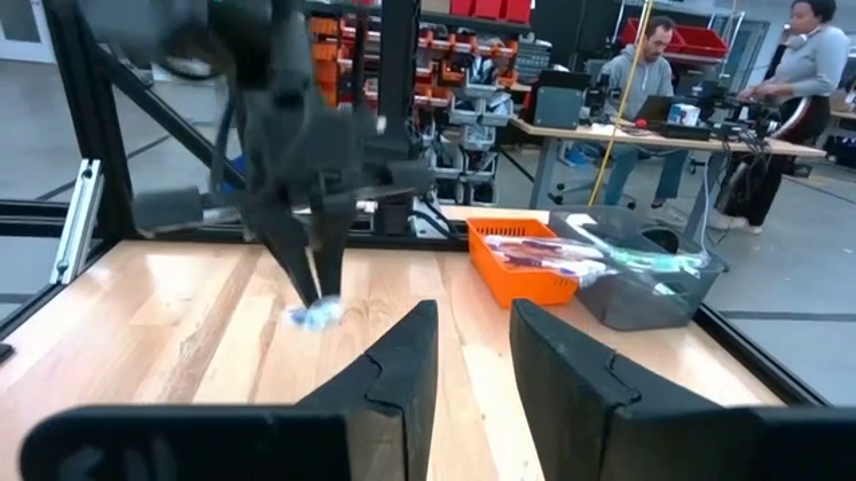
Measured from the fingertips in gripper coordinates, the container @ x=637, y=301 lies 21.9 centimetres to the right, 17.3 centimetres down and 32.9 centimetres forward.
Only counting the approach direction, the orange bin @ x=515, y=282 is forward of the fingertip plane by 34.9 centimetres.
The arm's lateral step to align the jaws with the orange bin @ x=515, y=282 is 8.6 centimetres to the right.
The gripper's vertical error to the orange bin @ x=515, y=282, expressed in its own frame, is 16.0 centimetres down.
